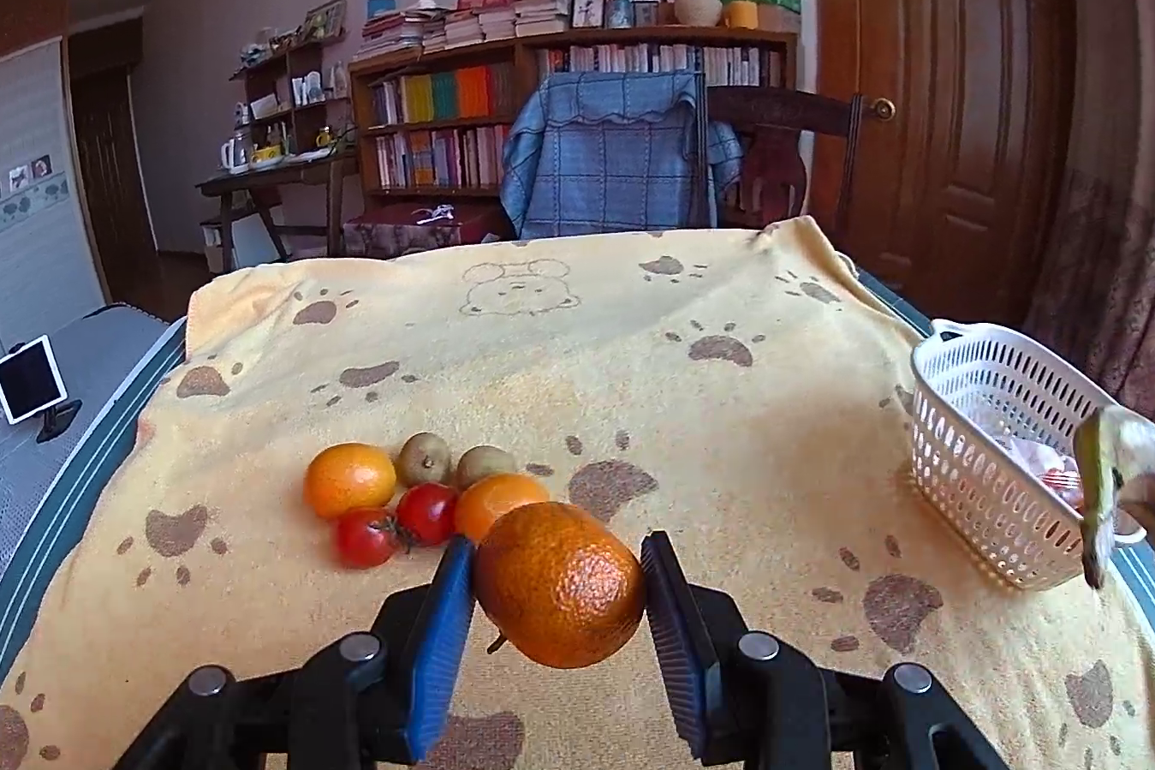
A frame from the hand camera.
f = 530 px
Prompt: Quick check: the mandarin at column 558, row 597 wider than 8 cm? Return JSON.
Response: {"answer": false}

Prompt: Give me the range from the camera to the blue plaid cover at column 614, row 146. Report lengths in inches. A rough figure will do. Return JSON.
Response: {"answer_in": 49}

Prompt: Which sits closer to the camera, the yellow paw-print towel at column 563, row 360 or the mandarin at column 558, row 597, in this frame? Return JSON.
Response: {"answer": "mandarin"}

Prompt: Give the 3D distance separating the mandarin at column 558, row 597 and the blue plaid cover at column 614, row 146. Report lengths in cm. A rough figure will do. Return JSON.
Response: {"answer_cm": 135}

